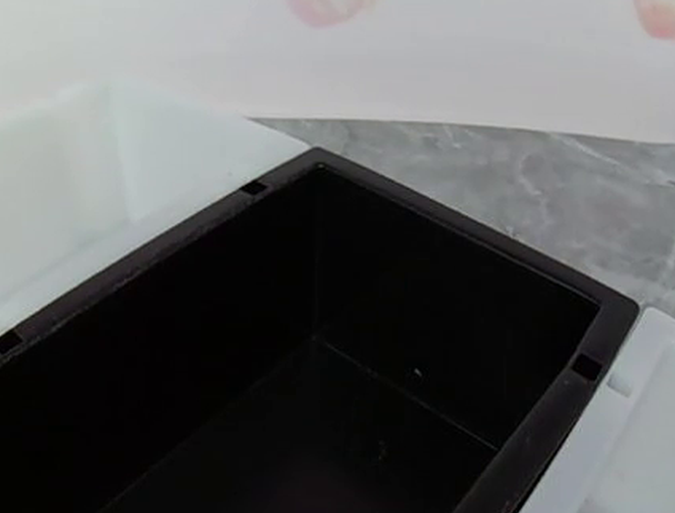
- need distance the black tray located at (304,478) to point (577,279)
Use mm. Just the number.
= 108
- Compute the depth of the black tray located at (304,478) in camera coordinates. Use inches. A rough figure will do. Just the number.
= 8
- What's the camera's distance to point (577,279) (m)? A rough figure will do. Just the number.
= 0.18
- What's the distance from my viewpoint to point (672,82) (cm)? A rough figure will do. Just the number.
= 44
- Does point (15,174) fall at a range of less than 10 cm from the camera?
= no
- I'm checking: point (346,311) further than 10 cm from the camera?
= yes
